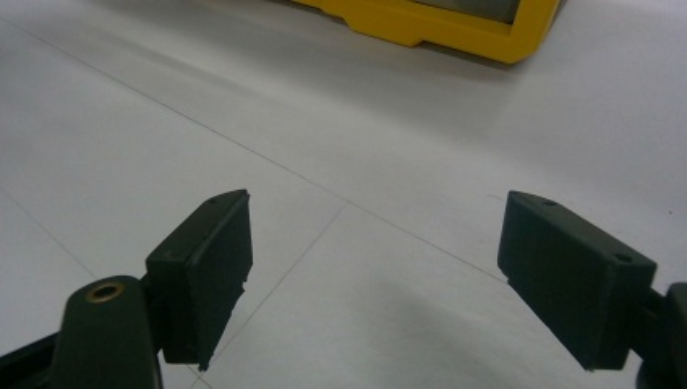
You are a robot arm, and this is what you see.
[request] How much farther into the scene does pixel <439, 93> lie than pixel <410, 289> (m)? Number only.
[reply] 0.076
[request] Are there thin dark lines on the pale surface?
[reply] Yes, thin dark lines run across the pale surface.
[request] Find the distance between the box at <438, 25> and the camera. I need it in m. Number only.
[reply] 0.223
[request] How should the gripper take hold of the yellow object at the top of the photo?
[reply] Line the fingers up on either side of a rim or edge and close them gently.
[request] For this image, determine the depth of pixel <180, 183>. I need it in m. Number only.
[reply] 0.182
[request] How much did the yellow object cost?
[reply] I can't tell its price from a photo.
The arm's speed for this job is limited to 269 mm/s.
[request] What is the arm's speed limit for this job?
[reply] The arm's speed limit is 269 mm/s.
